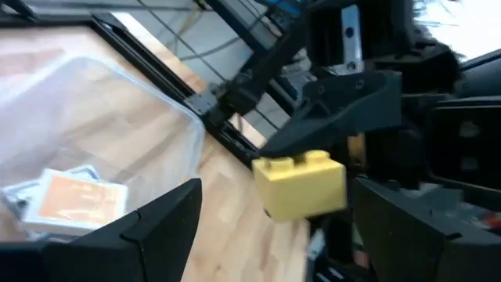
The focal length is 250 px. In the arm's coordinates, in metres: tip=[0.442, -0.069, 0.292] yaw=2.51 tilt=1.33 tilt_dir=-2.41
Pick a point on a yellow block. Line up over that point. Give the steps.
Yellow block: pixel (301, 184)
Going straight down, the gripper lands at: (276, 187)
Error right in the image ~ 0.005 m
Error up in the image ~ -0.002 m
Image right, in the arm's axes = (cos(yaw), sin(yaw)) = (cos(2.51), sin(2.51)) = (-0.807, 0.590)
Image up, in the arm's axes = (-sin(yaw), cos(yaw)) = (-0.590, -0.807)
Move = error right * image right + error up * image up = 0.005 * (-0.807, 0.590) + (-0.002) * (-0.590, -0.807) = (-0.003, 0.005) m
Target = tip + move = (0.442, -0.069) + (-0.003, 0.005) = (0.439, -0.064) m
Length of the move = sqrt((-0.003)**2 + 0.005**2) = 0.006 m
Lined up before the move (within 0.02 m)? 0.006 < 0.02, so yes
